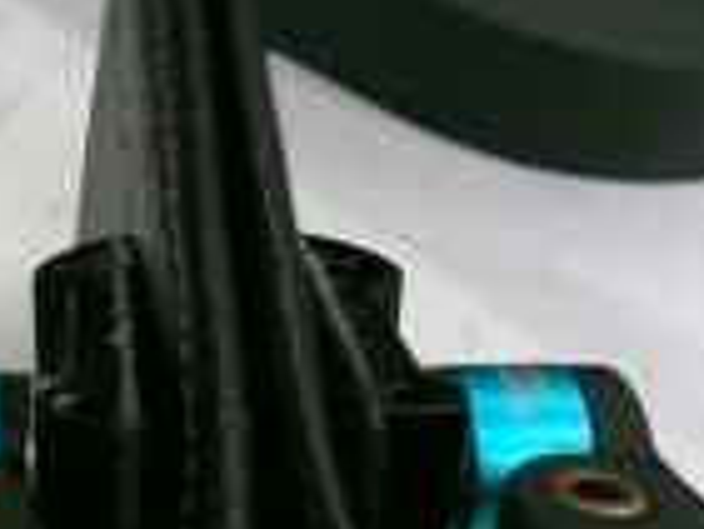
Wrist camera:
the spot at [117, 311] distance to camera: 9.9 centimeters
distance between the spot at [157, 361] and the spot at [192, 391]: 0.7 centimeters
the spot at [192, 391] camera depth: 8.6 centimeters
